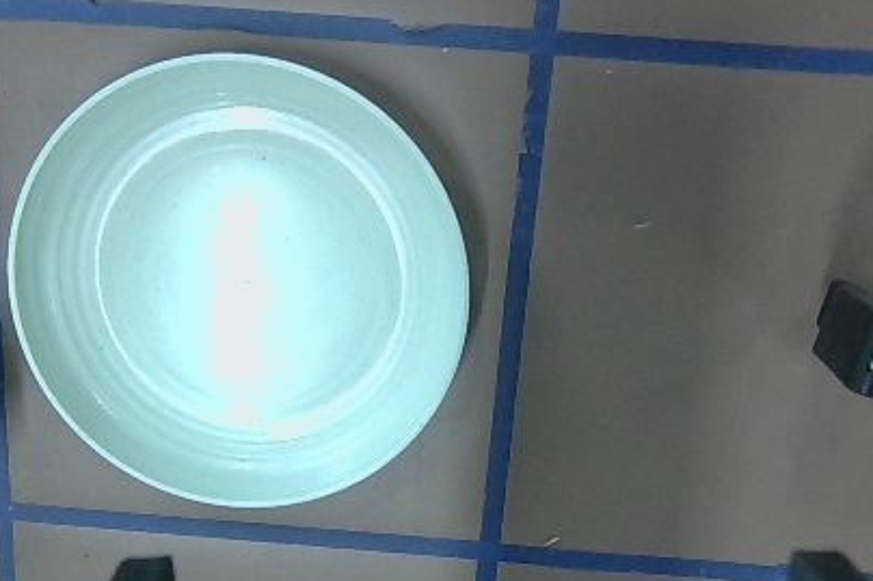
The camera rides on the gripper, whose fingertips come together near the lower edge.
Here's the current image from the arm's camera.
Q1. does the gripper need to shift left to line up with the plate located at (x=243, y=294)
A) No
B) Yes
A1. B)

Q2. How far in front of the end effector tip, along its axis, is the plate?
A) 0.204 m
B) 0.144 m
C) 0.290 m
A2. C)

